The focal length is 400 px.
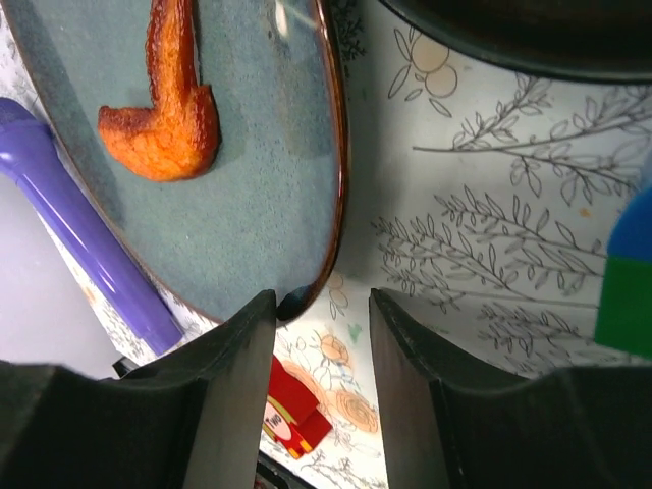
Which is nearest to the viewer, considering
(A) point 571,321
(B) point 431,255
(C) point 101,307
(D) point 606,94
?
(D) point 606,94

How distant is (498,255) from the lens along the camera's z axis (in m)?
0.112

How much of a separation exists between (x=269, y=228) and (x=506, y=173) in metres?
0.088

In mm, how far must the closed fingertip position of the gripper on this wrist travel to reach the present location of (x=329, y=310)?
30

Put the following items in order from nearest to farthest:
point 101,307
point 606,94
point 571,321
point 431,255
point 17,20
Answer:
point 606,94 → point 571,321 → point 431,255 → point 17,20 → point 101,307

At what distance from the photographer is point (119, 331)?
515 millimetres

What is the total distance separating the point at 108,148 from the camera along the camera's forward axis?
17.4cm

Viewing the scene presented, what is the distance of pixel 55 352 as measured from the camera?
0.565m

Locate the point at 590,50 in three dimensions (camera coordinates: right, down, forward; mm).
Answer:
(42, -32, 63)

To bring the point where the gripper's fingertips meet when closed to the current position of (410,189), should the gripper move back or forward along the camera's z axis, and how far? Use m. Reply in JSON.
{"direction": "back", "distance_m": 0.028}

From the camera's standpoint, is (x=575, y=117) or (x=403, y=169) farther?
(x=403, y=169)

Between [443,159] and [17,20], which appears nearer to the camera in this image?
[443,159]

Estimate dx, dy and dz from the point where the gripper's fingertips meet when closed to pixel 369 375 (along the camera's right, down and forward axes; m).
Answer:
(0.021, 0.038, 0.033)

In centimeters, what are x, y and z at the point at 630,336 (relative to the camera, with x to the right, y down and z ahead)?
(5.2, 1.5, 6.7)

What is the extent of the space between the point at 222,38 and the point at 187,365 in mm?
102

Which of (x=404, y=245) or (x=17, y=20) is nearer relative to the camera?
(x=404, y=245)

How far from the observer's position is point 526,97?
3.49 inches

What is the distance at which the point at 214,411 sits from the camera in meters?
0.068

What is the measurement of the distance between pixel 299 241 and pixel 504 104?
77mm

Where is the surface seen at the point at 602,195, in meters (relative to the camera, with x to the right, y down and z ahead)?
(0.061, -0.012, 0.088)

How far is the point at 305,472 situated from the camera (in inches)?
11.79

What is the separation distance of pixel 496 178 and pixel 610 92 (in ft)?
0.097

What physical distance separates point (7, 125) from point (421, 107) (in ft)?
1.058

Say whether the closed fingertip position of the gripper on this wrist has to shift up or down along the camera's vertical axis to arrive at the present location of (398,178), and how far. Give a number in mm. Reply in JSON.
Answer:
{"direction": "up", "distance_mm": 40}

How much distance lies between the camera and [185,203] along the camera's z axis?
193 millimetres

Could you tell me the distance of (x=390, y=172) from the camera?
123mm

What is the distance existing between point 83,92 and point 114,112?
0.184ft
